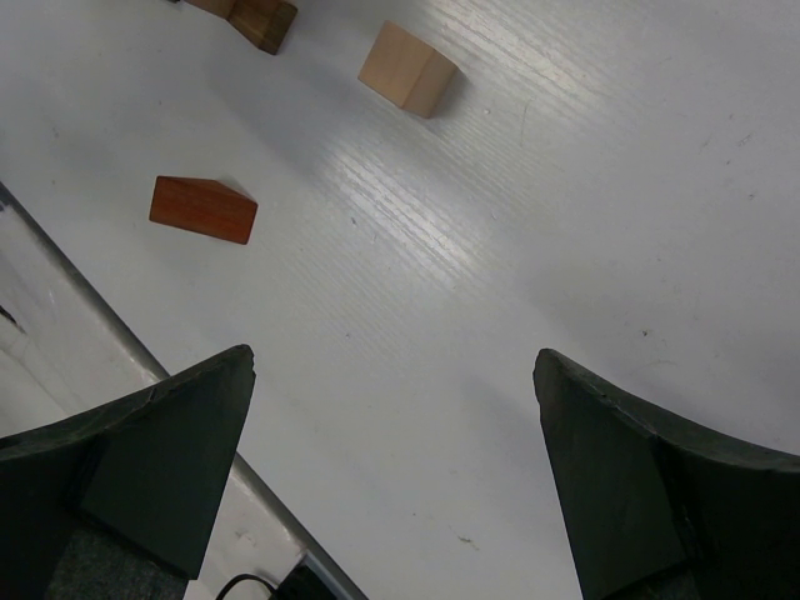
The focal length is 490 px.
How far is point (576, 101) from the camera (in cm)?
22.0
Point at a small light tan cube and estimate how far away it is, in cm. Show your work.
Location: (404, 69)
Edge pixels: (371, 49), (442, 93)
Span in pixels = √((442 − 371)² + (93 − 49)²) = 84 px
True span ≈ 3.9 cm
Depth = focal length × true span ÷ span in pixels = 490 × 3.9 ÷ 84 = 22.8 cm
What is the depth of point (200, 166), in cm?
32.8
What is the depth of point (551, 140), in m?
0.227
